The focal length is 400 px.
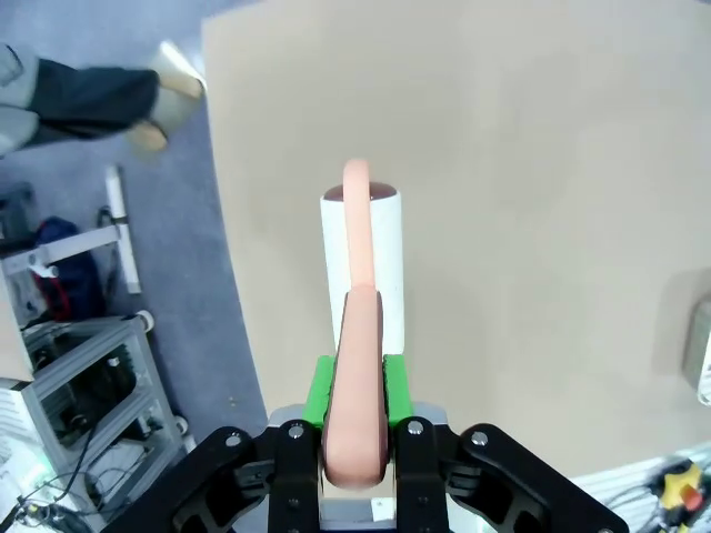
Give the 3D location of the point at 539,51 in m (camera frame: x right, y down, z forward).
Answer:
(0.178, -0.213, 0.319)

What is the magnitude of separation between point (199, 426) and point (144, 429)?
244 millimetres

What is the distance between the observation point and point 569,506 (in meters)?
0.07

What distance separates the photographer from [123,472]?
1.30 metres

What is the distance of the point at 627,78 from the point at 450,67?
190 millimetres

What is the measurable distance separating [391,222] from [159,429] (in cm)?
166.3

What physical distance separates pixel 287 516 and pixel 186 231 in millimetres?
1428

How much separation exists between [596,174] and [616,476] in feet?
1.99

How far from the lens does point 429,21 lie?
327mm

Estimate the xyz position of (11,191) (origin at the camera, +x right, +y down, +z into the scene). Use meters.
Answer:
(-1.716, -0.408, 1.467)

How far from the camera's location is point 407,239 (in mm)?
385

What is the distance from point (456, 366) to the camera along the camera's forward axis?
41.3 cm

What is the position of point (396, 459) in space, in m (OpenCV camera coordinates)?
(0.011, 0.048, 0.096)

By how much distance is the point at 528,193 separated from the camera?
1.175 feet

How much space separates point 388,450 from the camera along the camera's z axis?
0.367ft

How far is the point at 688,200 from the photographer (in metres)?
0.33

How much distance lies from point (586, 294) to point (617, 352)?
8.8 cm

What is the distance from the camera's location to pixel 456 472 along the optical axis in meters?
0.10

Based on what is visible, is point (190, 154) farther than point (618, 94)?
Yes

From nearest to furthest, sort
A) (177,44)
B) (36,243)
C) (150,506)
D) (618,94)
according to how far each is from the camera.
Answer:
(150,506) < (618,94) < (177,44) < (36,243)

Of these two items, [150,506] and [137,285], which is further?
[137,285]

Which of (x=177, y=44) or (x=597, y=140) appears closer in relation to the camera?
(x=597, y=140)

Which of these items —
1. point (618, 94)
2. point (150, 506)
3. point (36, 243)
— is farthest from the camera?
point (36, 243)
